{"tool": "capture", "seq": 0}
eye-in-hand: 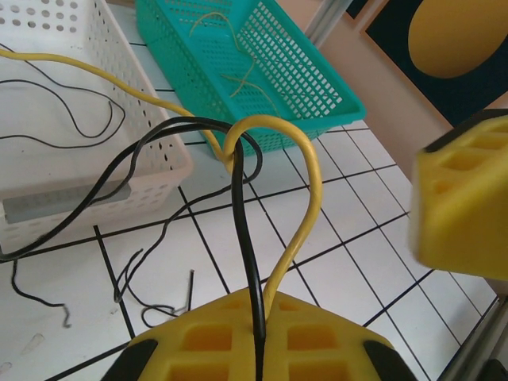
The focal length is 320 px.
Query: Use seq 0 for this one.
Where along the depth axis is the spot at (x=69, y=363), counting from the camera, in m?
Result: about 0.233 metres
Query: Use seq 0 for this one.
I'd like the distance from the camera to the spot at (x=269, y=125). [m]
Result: about 0.077 metres
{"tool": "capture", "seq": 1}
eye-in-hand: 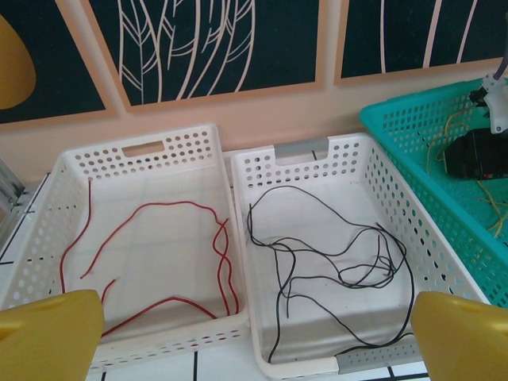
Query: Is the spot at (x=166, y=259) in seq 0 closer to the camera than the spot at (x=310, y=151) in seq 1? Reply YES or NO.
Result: YES
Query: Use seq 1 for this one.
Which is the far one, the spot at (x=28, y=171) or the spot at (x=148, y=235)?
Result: the spot at (x=28, y=171)
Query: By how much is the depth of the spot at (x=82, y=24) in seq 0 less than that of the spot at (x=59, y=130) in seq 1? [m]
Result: 0.137 metres
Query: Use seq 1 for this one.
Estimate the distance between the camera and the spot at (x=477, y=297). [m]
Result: about 0.277 metres
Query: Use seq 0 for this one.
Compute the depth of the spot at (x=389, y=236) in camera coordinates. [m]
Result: about 0.510 metres
